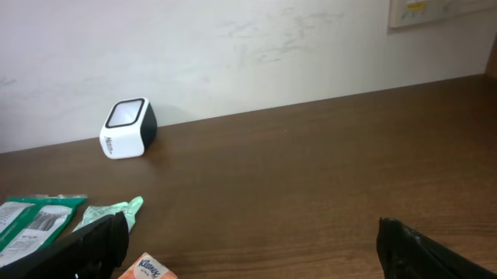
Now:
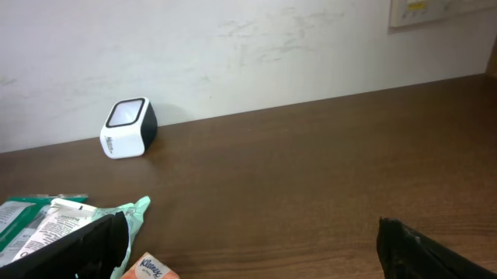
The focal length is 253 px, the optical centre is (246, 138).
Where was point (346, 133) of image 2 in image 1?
[346, 134]
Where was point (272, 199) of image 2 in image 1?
[272, 199]
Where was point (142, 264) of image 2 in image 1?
[141, 264]
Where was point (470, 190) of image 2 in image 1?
[470, 190]
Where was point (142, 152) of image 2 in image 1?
[142, 152]
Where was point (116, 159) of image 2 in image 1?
[115, 159]
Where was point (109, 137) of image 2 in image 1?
[108, 137]
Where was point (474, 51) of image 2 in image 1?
[474, 51]
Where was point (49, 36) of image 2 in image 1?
[49, 36]
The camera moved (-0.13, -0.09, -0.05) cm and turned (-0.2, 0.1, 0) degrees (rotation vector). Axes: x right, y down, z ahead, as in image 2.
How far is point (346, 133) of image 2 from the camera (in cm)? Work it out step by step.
In image 1: (346, 134)
Lens distortion: small
Corrected for the turn = (346, 134) rotated by (0.2, -0.1, 0) degrees = (345, 133)
Parallax in x = 345 - 346 = -1 px, too small to triangulate
Depth by eye ~ 46.4 cm
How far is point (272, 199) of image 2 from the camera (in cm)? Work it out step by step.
In image 1: (272, 199)
Lens distortion: small
Corrected for the turn = (272, 199) rotated by (0.2, -0.1, 0) degrees = (272, 198)
Parallax in y = 198 - 199 = -1 px, too small to triangulate
Depth by eye ~ 34.8 cm
